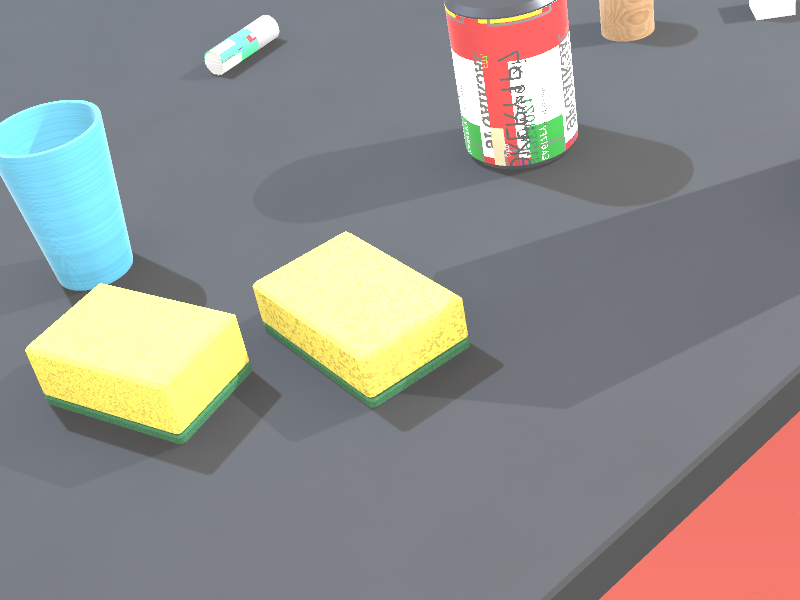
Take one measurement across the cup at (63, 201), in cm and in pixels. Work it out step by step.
Physical span ≈ 11.4 cm
Edge pixels: (41, 104), (83, 289)
Span in the image = sqrt((83 - 41)^2 + (289 - 104)^2) = 190 px
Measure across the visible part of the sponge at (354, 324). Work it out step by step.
Physical span ≈ 7.2 cm
Edge pixels: (321, 370), (400, 262)
Span in the image = sqrt((400 - 321)^2 + (370 - 262)^2) = 134 px
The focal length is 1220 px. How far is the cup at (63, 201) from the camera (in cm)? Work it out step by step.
Distance = focal length * physical span / span in the image = 1220 * 11.4 / 190 = 73.2 cm
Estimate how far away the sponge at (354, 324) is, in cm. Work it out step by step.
Distance = focal length * physical span / span in the image = 1220 * 7.2 / 134 = 65.6 cm
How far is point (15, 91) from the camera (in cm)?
101.4
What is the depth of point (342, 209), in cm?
77.6
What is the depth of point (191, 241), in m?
0.775
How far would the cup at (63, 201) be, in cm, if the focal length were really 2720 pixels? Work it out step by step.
Distance = focal length * physical span / span in the image = 2720 * 11.4 / 190 = 163.2 cm
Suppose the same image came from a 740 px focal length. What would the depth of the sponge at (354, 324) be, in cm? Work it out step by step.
Distance = focal length * physical span / span in the image = 740 * 7.2 / 134 = 39.8 cm
